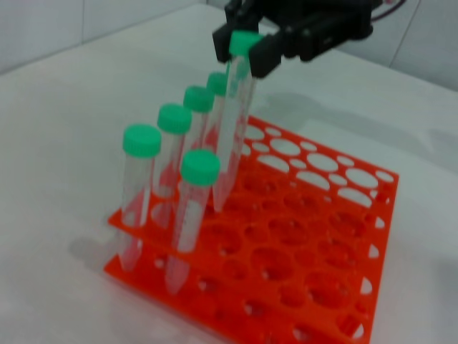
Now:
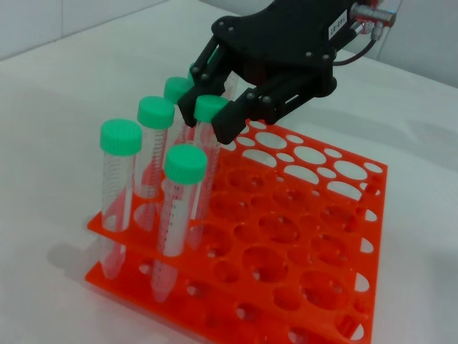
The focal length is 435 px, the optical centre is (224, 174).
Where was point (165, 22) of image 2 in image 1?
[187, 27]
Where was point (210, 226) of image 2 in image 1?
[221, 226]
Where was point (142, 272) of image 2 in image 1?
[156, 266]
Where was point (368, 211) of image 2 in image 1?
[376, 218]
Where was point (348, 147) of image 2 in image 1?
[361, 156]
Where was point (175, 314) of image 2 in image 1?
[186, 307]
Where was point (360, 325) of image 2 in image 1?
[361, 325]
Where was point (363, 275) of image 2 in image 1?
[368, 279]
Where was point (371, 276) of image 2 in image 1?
[374, 280]
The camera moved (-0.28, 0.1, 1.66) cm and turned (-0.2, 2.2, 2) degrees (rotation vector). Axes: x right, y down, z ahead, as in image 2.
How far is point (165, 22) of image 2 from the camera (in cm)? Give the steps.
Match in image 1: (187, 27)
Lens distortion: small
Without the rotation = (187, 27) rotated by (0.2, -2.2, -2) degrees = (165, 26)
Disparity in y = 26 - 22 = 4 px, too small to triangulate
Depth ≈ 73.0 cm
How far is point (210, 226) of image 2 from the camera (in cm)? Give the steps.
Match in image 1: (221, 226)
Lens distortion: small
Without the rotation = (221, 226) rotated by (0.2, -2.2, -2) degrees = (206, 225)
Disparity in x = 206 - 210 = -4 px, too small to triangulate
Depth ≈ 27.8 cm
